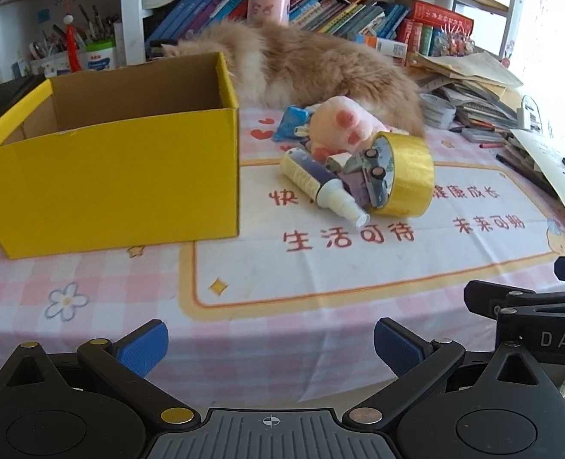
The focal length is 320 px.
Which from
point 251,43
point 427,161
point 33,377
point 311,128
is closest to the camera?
point 33,377

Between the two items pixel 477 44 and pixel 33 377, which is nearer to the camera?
pixel 33 377

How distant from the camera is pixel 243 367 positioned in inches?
9.33

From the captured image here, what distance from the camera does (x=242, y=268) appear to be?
0.255 metres

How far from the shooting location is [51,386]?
5.7 centimetres

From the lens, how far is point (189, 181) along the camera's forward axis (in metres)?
0.229

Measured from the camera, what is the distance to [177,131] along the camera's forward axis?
0.200 metres

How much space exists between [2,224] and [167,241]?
0.527 feet

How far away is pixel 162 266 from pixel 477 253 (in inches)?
12.04

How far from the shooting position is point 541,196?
41.7 centimetres

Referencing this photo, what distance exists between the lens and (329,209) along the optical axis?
1.052 feet

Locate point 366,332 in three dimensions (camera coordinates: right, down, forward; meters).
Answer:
(0.064, 0.078, 0.231)

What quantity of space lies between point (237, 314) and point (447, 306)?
0.571 ft

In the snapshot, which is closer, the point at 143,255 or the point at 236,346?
the point at 236,346

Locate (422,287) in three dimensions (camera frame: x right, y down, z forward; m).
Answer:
(0.121, 0.049, 0.255)

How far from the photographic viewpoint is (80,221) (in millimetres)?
227

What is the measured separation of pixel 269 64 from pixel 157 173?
380mm
